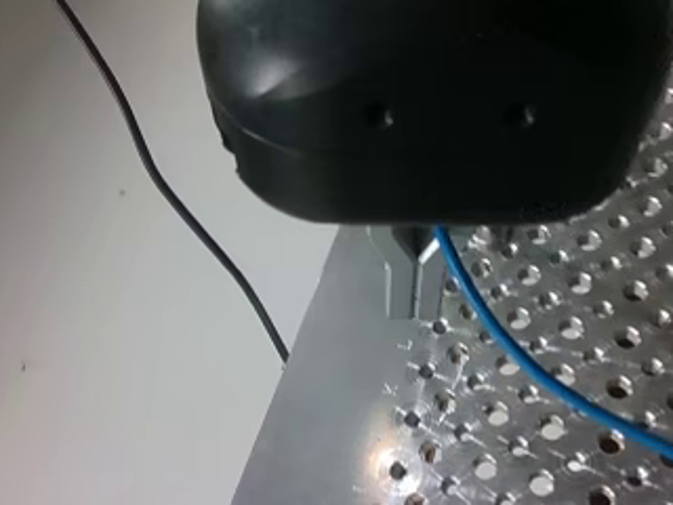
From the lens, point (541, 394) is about 23.6 cm away.
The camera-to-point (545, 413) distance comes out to 23.2 cm.
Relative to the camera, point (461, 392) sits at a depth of 24.6 cm.
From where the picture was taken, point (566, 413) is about 23.0 cm away.
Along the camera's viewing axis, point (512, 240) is 27.3 cm out.
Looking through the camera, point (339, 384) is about 26.3 cm away.
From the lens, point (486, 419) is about 23.8 cm away.
